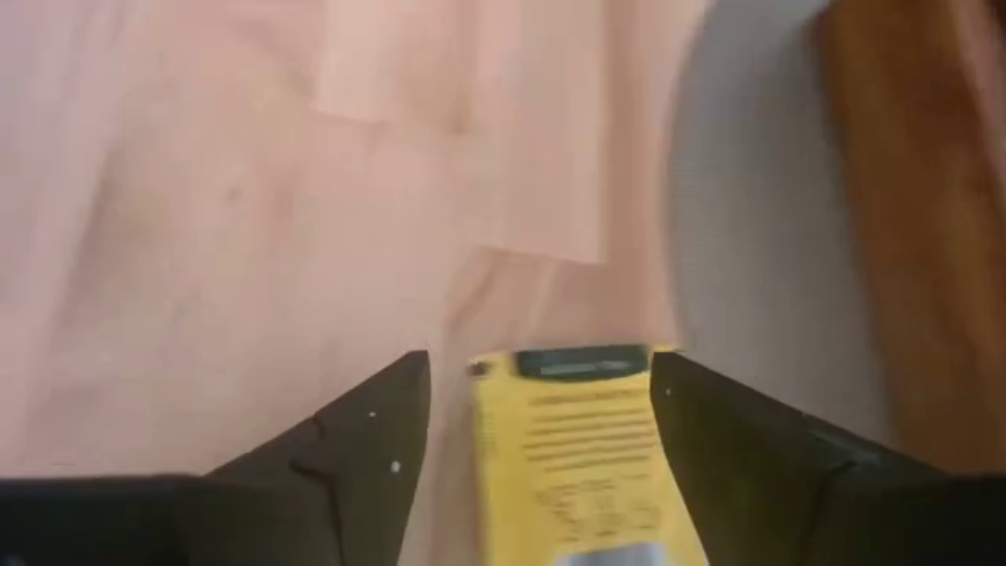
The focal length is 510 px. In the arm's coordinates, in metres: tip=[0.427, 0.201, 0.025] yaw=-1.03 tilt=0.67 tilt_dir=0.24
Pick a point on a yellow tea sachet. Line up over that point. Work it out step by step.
Yellow tea sachet: pixel (590, 458)
Spot straight below the gripper: (507, 386)
Gap right in the picture ~ 0.025 m
Gap up in the picture ~ -0.019 m
Picture right, in the arm's axes = (cos(yaw), sin(yaw)) = (cos(-1.03), sin(-1.03)) = (0.515, -0.857)
Picture up, in the arm's axes = (-sin(yaw), cos(yaw)) = (0.857, 0.515)
Move = gap right * picture right + gap up * picture up = 0.025 * (0.515, -0.857) + (-0.019) * (0.857, 0.515) = (-0.003, -0.031) m
New position = tip + move = (0.427, 0.201) + (-0.003, -0.031) = (0.424, 0.170) m
Distance to move = sqrt((-0.003)**2 + (-0.031)**2) = 0.031 m
Lined up to begin with (within 0.02 m)? 0.031 >= 0.02, so no
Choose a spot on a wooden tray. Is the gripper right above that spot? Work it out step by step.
Wooden tray: pixel (920, 222)
Spot straight below the gripper: (507, 386)
Gap right in the picture ~ 0.131 m
Gap up in the picture ~ 0.053 m
Picture right, in the arm's axes = (cos(yaw), sin(yaw)) = (cos(-1.03), sin(-1.03)) = (0.515, -0.857)
Picture up, in the arm's axes = (-sin(yaw), cos(yaw)) = (0.857, 0.515)
Move = gap right * picture right + gap up * picture up = 0.131 * (0.515, -0.857) + 0.053 * (0.857, 0.515) = (0.113, -0.085) m
New position = tip + move = (0.427, 0.201) + (0.113, -0.085) = (0.540, 0.116) m
Distance to move = sqrt(0.113**2 + (-0.085)**2) = 0.141 m
Lined up (within 0.02 m)? 0.141 >= 0.02, so no
